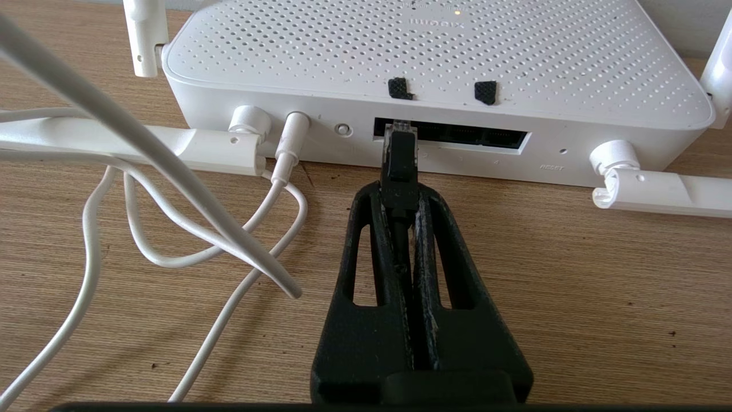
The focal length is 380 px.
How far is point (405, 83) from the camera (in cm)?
12.4
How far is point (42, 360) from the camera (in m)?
0.098
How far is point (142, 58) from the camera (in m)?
0.145
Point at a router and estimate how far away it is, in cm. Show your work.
Location: (434, 63)
Opposite edges: (174, 93), (707, 93)
Size in the image = 707 - 174 = 533 px
True size ≈ 18.8 cm
Depth = focal length · true size / size in the image = 380 · 18.8 / 533 = 13.4 cm
